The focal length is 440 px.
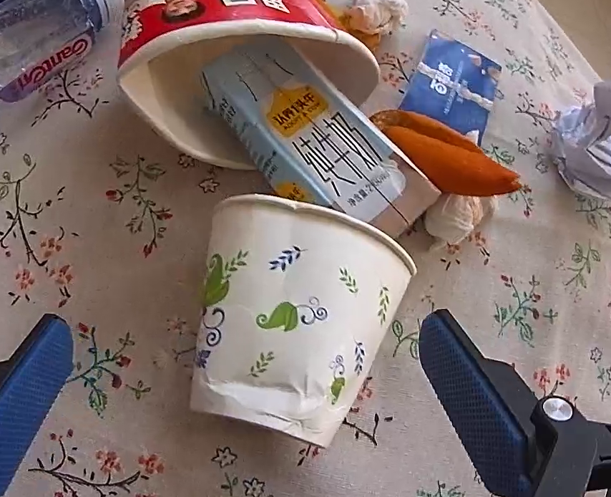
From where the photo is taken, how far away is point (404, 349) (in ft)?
0.664

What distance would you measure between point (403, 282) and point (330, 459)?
8.2 centimetres

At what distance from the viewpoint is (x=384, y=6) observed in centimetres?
24.2

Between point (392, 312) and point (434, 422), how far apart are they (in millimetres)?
67

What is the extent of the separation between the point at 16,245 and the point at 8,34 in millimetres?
116

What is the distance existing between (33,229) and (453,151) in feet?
0.679

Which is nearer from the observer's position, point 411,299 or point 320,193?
point 320,193

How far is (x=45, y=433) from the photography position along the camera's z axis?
15.4cm

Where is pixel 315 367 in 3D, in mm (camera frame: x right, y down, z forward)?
(4, 38, 140)

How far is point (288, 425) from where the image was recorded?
0.131 meters

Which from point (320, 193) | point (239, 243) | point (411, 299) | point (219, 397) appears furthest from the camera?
point (411, 299)

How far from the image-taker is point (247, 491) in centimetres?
16.6

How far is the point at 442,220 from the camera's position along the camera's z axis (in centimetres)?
21.4

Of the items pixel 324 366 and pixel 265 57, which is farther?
pixel 265 57

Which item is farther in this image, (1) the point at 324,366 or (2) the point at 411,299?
(2) the point at 411,299

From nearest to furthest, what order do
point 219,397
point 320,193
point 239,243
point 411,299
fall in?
point 219,397
point 239,243
point 320,193
point 411,299

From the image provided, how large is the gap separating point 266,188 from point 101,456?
0.150m

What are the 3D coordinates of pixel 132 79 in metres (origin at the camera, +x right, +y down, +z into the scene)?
(-0.063, -0.062, 0.145)

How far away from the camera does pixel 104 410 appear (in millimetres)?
165

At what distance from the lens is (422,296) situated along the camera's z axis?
0.216 meters

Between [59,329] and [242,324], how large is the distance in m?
0.062

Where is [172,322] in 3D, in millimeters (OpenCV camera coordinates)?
(-58, 33, 186)

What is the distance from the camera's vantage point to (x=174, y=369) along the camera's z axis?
17.9 centimetres
